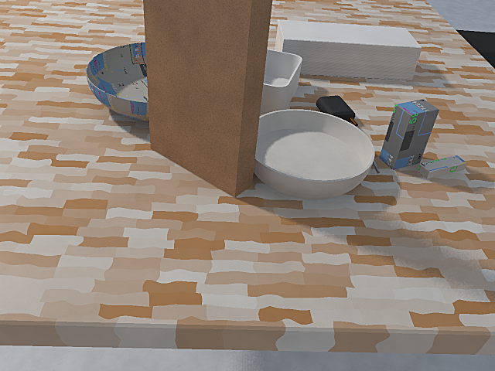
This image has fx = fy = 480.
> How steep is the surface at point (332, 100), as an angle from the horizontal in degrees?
0°
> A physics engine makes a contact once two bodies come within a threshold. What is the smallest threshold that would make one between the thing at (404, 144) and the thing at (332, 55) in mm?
191 millimetres
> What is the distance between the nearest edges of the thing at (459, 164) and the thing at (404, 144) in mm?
10 millimetres
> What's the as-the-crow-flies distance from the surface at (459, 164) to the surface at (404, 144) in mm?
73 millimetres
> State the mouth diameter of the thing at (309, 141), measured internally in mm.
132 millimetres
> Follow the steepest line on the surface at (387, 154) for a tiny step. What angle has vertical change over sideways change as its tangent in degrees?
90°
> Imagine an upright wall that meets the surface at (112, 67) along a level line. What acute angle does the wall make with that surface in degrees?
34°
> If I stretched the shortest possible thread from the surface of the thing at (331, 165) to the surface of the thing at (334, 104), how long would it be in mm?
20 millimetres
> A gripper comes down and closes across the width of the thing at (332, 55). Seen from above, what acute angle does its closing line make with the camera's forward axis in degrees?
3°
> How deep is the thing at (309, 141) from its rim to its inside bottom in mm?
22 millimetres
